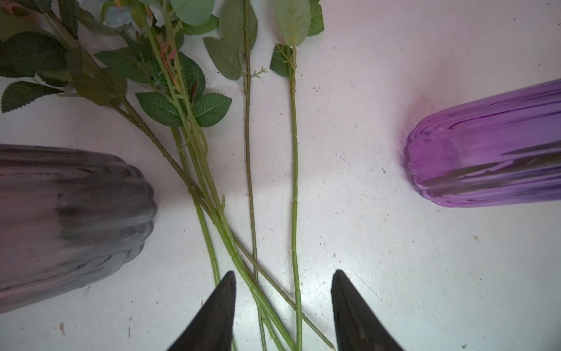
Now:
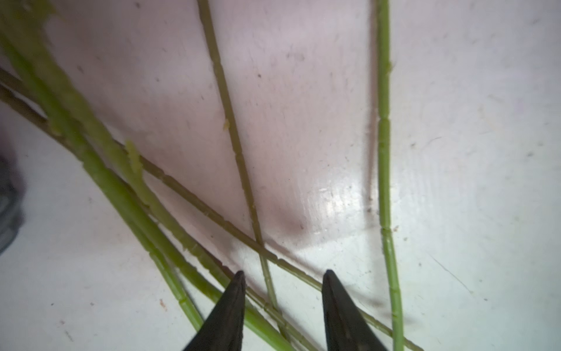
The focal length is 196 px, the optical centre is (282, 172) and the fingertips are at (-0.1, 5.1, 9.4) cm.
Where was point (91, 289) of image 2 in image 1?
[162, 290]
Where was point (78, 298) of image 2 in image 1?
[150, 297]
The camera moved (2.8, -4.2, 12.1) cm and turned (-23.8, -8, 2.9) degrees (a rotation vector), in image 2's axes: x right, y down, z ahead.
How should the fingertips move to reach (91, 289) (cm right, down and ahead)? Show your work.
In image 1: (162, 290)
Lens distortion: small
Corrected for the turn = (162, 290) rotated by (23.8, 8, -2.9) degrees = (213, 197)
Parallax in x = 213 - 91 = 122 px
Pixels from centre = 213 - 282 = -69 px
Depth = (focal length * move right - pixels from centre * move ahead) / parallax = (196 * 2.8 - (-69) * 12.1) / 122 = (548.8 - (-834.9)) / 122 = 1383.7 / 122 = 11.3 cm
Right of the camera ~ -11.0 cm
Down from the camera ~ 6.3 cm
Offset = (right, down, depth) - fingertips = (-11.0, 6.3, 11.3) - (-0.1, 5.1, 9.4) = (-10.9, 1.2, 1.9) cm
Between the fingers? no
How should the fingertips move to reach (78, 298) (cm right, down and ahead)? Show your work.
In image 1: (150, 297)
Lens distortion: small
Corrected for the turn = (150, 297) rotated by (23.8, 8, -2.9) degrees = (205, 202)
Parallax in x = 205 - 78 = 127 px
Pixels from centre = 205 - 282 = -77 px
Depth = (focal length * move right - pixels from centre * move ahead) / parallax = (196 * 2.8 - (-77) * 12.1) / 127 = (548.8 - (-931.7)) / 127 = 1480.5 / 127 = 11.7 cm
Right of the camera ~ -12.2 cm
Down from the camera ~ 7.1 cm
Offset = (right, down, depth) - fingertips = (-12.2, 7.1, 11.7) - (-0.1, 5.1, 9.4) = (-12.1, 2.0, 2.3) cm
Between the fingers? no
